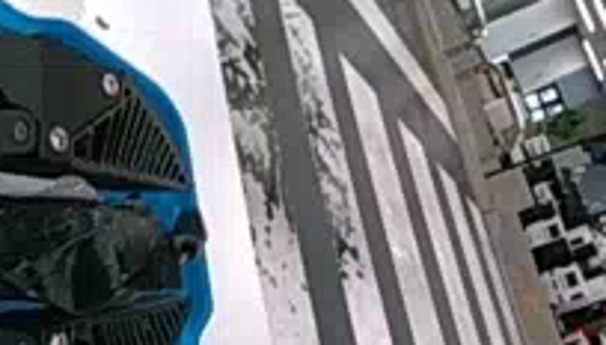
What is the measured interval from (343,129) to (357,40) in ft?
4.215

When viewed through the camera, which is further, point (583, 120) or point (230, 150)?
point (583, 120)

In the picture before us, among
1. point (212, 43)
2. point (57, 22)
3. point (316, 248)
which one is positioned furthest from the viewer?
point (316, 248)

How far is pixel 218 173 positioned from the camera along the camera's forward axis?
0.507 metres

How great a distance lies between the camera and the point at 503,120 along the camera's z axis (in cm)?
727.7

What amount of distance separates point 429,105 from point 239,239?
5.728 m

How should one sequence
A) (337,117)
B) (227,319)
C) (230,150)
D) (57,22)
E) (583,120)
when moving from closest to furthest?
(57,22)
(227,319)
(230,150)
(337,117)
(583,120)

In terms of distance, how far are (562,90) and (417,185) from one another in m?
3.923

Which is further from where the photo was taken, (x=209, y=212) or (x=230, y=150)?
(x=230, y=150)

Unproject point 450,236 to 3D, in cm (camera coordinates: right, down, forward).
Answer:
(111.0, 48.0, 475.3)

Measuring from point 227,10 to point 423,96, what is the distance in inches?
142.16

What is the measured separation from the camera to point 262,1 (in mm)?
3073

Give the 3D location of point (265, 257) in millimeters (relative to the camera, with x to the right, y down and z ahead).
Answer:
(-117, 281, 2143)

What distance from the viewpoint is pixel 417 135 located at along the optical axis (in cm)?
505.1

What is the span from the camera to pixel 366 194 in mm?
3306

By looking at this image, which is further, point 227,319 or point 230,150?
point 230,150

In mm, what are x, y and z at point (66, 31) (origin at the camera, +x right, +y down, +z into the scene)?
(-98, -58, 295)

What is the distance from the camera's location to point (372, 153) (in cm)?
371.3

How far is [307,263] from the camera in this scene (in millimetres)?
2399

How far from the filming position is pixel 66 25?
0.295 m

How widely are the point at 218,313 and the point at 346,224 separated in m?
2.479

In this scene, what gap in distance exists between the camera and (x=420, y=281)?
3.572 m

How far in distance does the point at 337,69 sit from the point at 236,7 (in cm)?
105.6
